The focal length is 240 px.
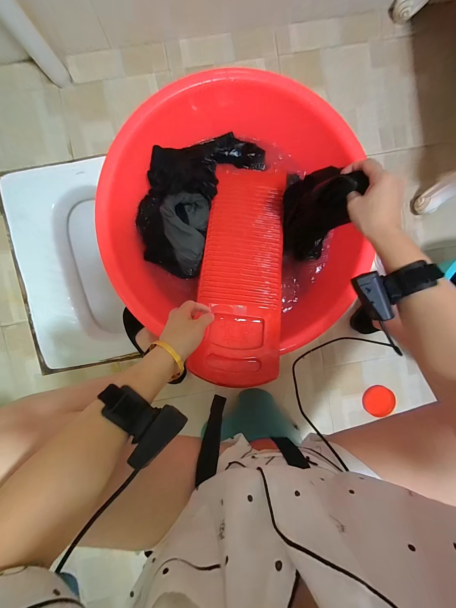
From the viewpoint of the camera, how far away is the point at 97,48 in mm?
637

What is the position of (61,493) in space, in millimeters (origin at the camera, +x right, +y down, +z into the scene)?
(-152, 173, 223)

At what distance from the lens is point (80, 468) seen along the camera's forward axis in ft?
0.773

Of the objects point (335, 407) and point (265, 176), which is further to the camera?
point (335, 407)

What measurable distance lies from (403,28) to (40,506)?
4.061 feet

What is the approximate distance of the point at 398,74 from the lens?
69.6 centimetres

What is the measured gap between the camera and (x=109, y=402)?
261mm

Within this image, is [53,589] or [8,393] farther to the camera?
[8,393]

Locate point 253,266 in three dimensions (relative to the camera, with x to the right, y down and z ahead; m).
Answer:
(0.059, -0.086, 0.570)

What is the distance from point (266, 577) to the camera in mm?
175

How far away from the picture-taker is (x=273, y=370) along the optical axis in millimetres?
503

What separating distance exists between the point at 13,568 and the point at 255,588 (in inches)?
7.45

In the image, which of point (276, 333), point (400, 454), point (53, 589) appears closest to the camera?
point (53, 589)

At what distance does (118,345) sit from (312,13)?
1106 millimetres

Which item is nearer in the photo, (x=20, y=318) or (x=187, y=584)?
(x=187, y=584)

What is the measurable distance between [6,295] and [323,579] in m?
0.878

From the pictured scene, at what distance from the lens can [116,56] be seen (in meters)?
0.639

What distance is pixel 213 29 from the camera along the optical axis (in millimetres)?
647

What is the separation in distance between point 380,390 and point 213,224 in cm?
71.1

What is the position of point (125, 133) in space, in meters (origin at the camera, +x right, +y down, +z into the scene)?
(-0.201, -0.335, 0.479)

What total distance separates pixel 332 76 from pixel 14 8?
77.0 centimetres

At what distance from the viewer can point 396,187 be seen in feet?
1.094

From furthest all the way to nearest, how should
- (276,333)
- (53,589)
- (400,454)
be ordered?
(276,333)
(400,454)
(53,589)
